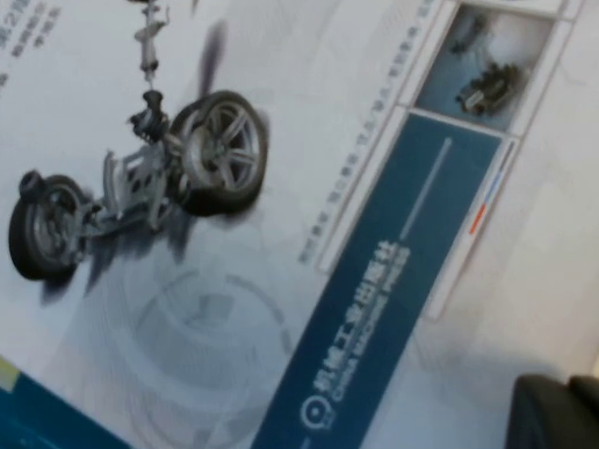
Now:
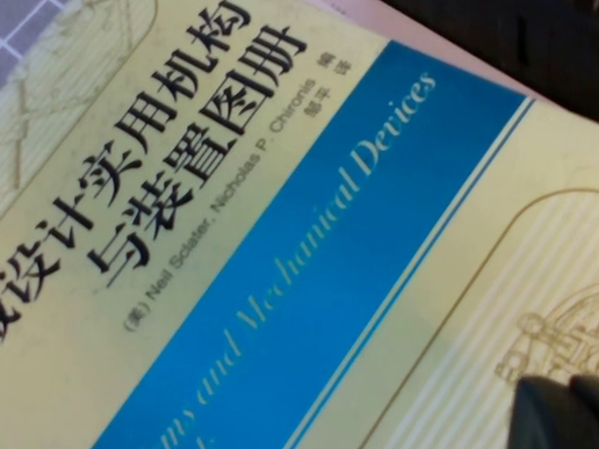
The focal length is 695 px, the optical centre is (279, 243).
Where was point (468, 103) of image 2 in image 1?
out of view
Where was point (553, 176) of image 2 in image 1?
out of view
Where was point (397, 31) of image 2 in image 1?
out of view
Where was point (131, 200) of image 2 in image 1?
hidden
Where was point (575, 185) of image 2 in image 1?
out of view
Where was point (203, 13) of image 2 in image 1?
out of view
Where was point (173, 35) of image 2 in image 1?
out of view
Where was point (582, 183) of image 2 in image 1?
out of view
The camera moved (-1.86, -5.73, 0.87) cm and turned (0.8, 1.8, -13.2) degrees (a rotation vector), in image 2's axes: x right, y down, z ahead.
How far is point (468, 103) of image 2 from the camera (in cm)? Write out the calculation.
Match in image 1: out of view, so can't triangulate
Depth by eye ≈ 18.9 cm
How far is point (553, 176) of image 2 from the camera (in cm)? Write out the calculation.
Match in image 1: out of view, so can't triangulate
Depth by eye ≈ 17.4 cm
